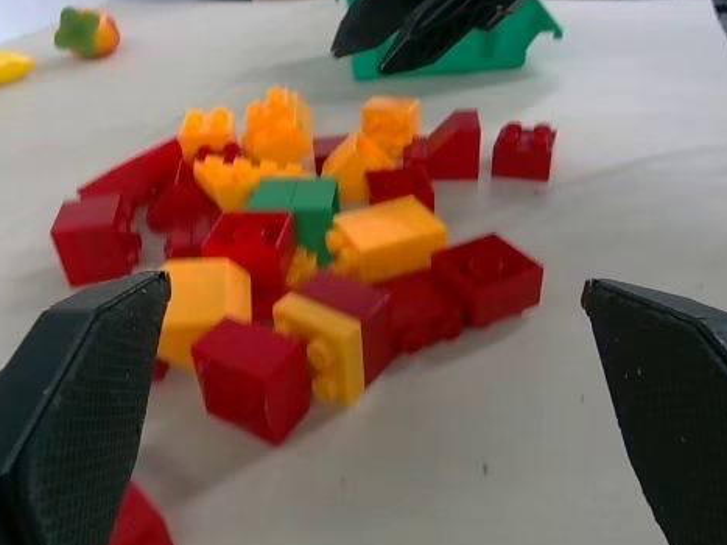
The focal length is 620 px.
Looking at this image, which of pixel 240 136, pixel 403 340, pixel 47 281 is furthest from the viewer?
pixel 240 136

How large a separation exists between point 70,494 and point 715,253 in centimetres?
29.4

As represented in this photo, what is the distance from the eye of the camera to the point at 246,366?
187 millimetres

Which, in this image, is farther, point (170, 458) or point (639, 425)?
point (170, 458)

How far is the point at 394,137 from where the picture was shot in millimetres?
363

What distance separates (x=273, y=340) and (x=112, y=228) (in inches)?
4.55

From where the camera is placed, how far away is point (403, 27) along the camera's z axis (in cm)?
31.7

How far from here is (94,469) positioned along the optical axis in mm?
70

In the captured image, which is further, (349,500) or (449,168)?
(449,168)

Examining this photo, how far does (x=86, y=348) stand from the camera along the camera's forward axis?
6.9cm

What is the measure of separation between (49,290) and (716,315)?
27.7 cm

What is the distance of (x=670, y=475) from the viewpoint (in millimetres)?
80

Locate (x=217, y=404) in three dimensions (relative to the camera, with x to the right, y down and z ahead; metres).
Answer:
(-0.049, 0.044, 0.203)

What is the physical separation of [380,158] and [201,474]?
194 mm

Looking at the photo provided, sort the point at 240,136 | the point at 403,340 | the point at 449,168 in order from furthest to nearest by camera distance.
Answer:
1. the point at 240,136
2. the point at 449,168
3. the point at 403,340

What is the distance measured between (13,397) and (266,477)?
138mm

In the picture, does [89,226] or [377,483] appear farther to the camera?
[89,226]

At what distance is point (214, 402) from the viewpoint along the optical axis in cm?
20.3

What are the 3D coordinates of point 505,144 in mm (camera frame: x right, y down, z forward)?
(79, -72, 346)

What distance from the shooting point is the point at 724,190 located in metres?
0.333

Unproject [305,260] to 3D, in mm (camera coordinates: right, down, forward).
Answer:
(-25, -5, 263)

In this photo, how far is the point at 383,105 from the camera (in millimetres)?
366

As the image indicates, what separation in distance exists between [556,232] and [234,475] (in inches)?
7.61
